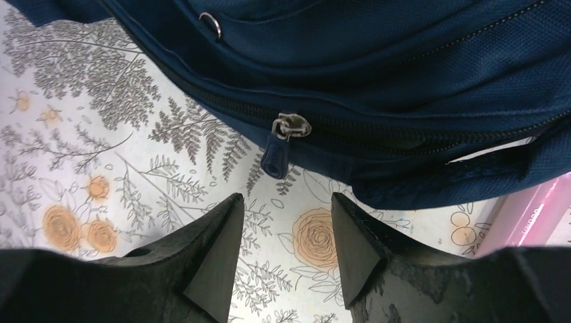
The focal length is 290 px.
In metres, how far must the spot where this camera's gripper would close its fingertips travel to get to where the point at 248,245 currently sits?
0.07

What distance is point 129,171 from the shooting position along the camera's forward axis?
8.34 inches

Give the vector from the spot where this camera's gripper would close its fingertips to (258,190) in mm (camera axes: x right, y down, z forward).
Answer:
(-19, -2, 39)

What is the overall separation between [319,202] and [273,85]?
85 mm

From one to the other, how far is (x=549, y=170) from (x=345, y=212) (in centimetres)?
6.7

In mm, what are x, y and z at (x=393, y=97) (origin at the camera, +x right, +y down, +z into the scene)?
(40, -26, 110)

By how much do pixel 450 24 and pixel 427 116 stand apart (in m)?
0.03

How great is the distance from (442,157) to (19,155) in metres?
0.31

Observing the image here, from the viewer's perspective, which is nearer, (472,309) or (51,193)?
(472,309)

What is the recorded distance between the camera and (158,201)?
0.21 metres

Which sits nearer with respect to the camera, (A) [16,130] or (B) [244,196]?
(B) [244,196]

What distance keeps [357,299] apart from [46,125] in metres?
0.26

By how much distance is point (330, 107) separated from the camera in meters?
0.11

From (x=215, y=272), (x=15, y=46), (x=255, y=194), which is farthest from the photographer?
(x=15, y=46)

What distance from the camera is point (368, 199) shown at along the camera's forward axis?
117 millimetres

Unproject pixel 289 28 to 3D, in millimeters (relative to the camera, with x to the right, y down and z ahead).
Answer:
(0, -51, 109)

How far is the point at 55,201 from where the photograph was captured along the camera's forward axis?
0.770 ft

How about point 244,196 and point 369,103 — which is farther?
point 244,196

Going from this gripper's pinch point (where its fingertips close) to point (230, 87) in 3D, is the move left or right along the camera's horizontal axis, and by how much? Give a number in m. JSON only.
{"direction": "left", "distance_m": 0.024}

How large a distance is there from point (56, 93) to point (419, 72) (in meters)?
0.25

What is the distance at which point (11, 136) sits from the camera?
23.6 cm

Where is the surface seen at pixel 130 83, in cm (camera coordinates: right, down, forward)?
(-11.0, -5.6, 20.1)

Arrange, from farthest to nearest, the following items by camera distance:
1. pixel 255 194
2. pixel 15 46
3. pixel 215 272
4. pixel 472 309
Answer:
pixel 15 46 > pixel 255 194 > pixel 215 272 > pixel 472 309

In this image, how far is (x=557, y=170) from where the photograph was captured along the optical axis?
3.65 inches

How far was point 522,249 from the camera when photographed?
0.113 feet

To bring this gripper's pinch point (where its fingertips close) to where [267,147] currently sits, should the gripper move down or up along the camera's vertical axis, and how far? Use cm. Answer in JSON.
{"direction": "up", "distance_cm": 2.5}

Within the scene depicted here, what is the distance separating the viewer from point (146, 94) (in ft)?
0.65
